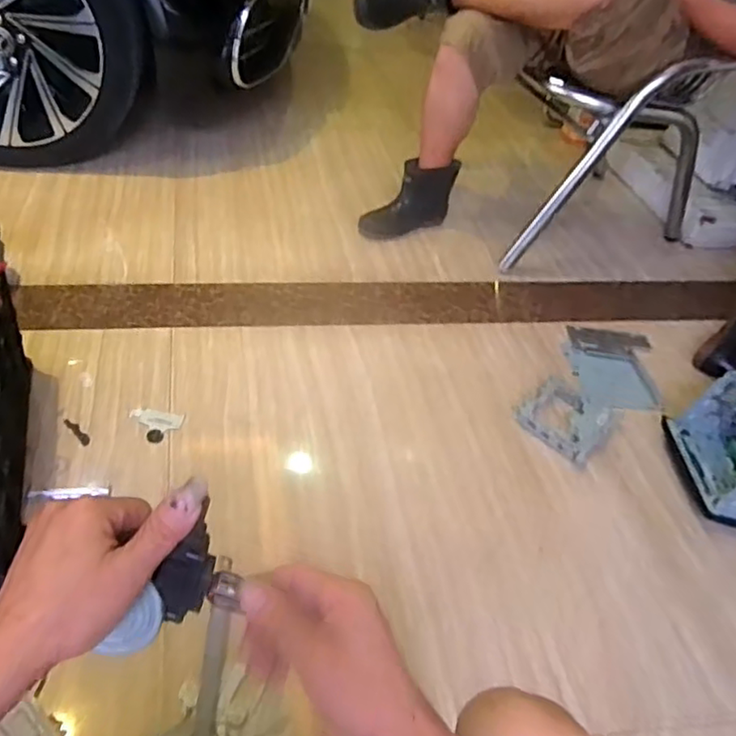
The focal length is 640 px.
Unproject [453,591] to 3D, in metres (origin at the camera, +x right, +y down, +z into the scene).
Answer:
(0.114, 0.325, 0.991)

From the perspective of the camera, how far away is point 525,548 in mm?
1068

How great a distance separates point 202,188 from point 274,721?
1.31 meters

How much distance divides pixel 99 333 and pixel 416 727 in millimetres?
1069

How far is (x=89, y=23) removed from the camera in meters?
1.42

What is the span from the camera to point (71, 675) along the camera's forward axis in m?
0.79

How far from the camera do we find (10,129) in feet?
5.11

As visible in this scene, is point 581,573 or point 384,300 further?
point 384,300

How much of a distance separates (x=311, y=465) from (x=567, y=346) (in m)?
0.66

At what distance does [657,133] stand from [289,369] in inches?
56.04

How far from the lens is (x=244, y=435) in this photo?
1.12m

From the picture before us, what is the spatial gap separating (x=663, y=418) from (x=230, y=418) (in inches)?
31.11

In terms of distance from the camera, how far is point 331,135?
196.0 centimetres

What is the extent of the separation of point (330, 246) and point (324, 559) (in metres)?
0.81

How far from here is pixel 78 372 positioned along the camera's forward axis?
45.49 inches

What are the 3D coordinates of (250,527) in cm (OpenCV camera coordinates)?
(-19.0, 24.6, 99.2)

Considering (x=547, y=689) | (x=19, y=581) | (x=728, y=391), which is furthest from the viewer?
(x=728, y=391)

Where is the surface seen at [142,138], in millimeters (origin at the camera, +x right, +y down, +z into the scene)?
(-664, -671, 1747)

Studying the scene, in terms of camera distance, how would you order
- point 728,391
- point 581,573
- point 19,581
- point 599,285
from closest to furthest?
point 19,581, point 581,573, point 728,391, point 599,285

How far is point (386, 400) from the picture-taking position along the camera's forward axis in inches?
48.54

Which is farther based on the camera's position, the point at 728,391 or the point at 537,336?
the point at 537,336

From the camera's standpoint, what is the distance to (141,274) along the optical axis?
139.2cm

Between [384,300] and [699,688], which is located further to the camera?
[384,300]
